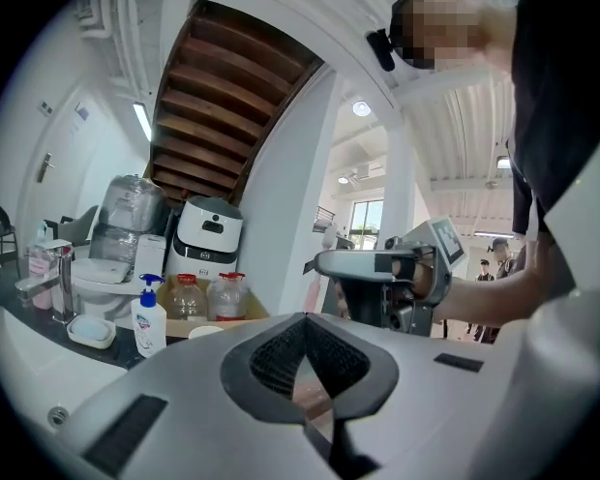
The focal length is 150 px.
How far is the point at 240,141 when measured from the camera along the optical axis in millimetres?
1479

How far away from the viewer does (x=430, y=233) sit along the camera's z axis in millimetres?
133

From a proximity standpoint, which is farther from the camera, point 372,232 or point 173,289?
point 372,232

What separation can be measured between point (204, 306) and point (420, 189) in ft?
10.537

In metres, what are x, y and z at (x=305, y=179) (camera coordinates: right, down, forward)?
(0.028, -0.328, 0.754)

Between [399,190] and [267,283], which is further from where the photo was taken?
[399,190]

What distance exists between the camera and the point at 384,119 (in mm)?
1124

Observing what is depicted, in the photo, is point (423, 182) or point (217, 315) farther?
point (423, 182)

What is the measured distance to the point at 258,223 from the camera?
3.877 feet

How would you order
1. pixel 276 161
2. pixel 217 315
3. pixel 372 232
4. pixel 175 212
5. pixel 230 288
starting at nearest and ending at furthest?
pixel 217 315 → pixel 230 288 → pixel 276 161 → pixel 175 212 → pixel 372 232

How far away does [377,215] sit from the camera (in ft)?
20.262

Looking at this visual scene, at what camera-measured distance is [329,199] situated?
22.030ft

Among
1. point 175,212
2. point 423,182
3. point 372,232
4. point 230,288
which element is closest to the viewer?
point 230,288

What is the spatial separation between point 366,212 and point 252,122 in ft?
21.047

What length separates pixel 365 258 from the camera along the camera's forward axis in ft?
0.461

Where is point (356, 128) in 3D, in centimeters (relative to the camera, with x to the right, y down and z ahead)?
(195.6, -389.2, 413.6)

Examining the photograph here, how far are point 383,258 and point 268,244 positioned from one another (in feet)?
2.761

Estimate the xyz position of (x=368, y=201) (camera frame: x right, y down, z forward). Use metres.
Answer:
(3.348, -1.881, 6.650)

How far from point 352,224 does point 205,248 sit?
22.069ft

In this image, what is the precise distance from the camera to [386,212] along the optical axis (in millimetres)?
1170

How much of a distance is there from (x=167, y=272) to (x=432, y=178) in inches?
151.44

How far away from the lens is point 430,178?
1975 mm

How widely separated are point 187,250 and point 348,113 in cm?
550.9
